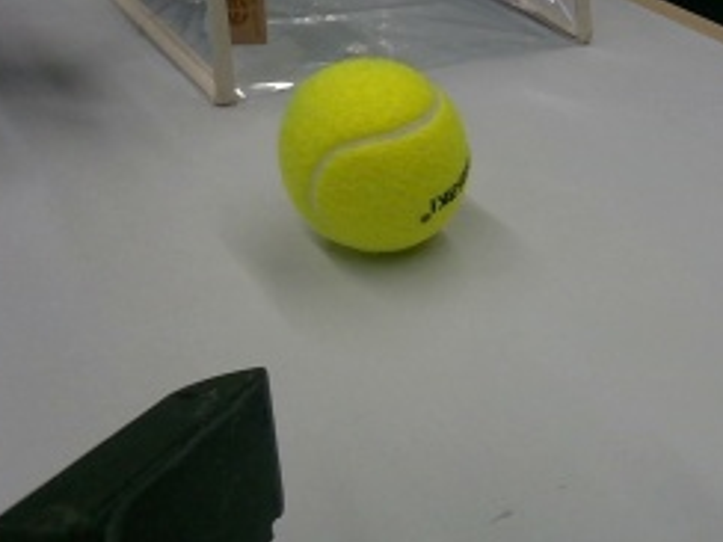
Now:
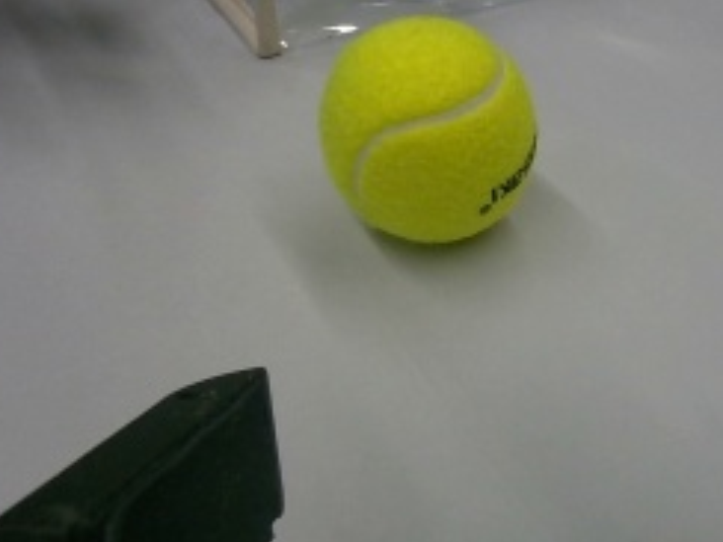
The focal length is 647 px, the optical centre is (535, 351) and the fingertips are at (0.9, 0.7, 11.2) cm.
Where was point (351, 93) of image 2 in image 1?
[308, 117]
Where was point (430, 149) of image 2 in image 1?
[378, 163]
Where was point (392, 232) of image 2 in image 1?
[343, 243]
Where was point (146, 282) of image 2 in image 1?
[119, 292]
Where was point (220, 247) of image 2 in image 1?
[185, 260]
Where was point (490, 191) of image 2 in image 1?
[430, 201]
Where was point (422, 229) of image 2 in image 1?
[371, 236]
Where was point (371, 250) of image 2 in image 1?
[324, 261]
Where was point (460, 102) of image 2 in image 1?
[403, 124]
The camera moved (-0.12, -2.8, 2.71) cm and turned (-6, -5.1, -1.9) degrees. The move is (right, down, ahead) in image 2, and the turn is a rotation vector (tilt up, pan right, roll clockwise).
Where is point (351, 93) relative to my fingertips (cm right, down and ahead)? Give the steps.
In image 1: (308, 117)
Lens distortion: small
With the camera's turn undone = (308, 117) rotated by (6, 5.1, 1.9) degrees = (371, 38)
Disparity in y = 38 - 93 = -55 px
Pixels from centre = 38 - 351 = -313 px
Depth = (focal length × move down - pixels from centre × move ahead) / disparity = (647 × (-2.8) - (-313) × 2.71) / (-55) = (-1811.6 - (-848.23)) / (-55) = -963.37 / (-55) = 17.5 cm
Right of the camera = (x - centre x) × depth / focal length = (351 - 535) × 17.5 / 647 = -5.0 cm
Down from the camera = (y - centre y) × depth / focal length = (93 - 351) × 17.5 / 647 = -7.0 cm
From the fingertips = (right, down, depth) - fingertips = (-5.0, -7.0, 17.5) - (0.9, 0.7, 11.2) = (-5.9, -7.7, 6.3) cm
Between the fingers? no
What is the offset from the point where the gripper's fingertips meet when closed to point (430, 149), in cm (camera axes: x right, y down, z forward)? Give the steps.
In image 1: (378, 163)
Lens distortion: small
With the camera's turn undone = (378, 163) rotated by (6, 5.1, 1.9) degrees = (441, 87)
Disparity in y = 87 - 149 = -62 px
Pixels from centre = 87 - 351 = -264 px
Depth = (focal length × move down - pixels from centre × move ahead) / disparity = (647 × (-2.8) - (-264) × 2.71) / (-62) = (-1811.6 - (-715.44)) / (-62) = -1096.16 / (-62) = 17.7 cm
Right of the camera = (x - centre x) × depth / focal length = (430 - 535) × 17.7 / 647 = -2.9 cm
Down from the camera = (y - centre y) × depth / focal length = (149 - 351) × 17.7 / 647 = -5.5 cm
From the fingertips = (right, down, depth) - fingertips = (-2.9, -5.5, 17.7) - (0.9, 0.7, 11.2) = (-3.8, -6.2, 6.5) cm
Between the fingers? no
